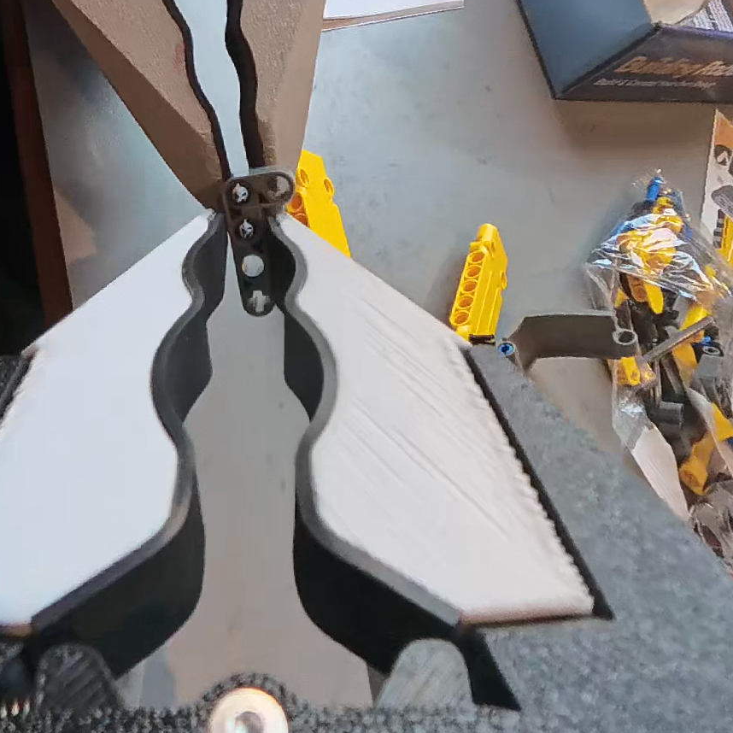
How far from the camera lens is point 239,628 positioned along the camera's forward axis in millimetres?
199

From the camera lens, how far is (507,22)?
0.348 m

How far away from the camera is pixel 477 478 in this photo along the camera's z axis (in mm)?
83

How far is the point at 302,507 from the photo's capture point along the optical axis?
0.077 m

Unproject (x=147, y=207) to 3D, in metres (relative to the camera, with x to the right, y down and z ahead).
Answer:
(-0.072, -0.052, 0.207)

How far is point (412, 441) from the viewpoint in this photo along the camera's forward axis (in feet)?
0.283

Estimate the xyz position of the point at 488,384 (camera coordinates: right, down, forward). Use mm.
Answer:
(15, 2, 96)

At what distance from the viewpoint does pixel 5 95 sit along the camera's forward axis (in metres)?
0.292

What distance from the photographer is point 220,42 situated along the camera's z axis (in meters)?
0.236

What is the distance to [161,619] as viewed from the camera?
73mm

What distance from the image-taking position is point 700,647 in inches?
2.77

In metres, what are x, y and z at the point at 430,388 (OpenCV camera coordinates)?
(0.007, 0.002, 0.094)
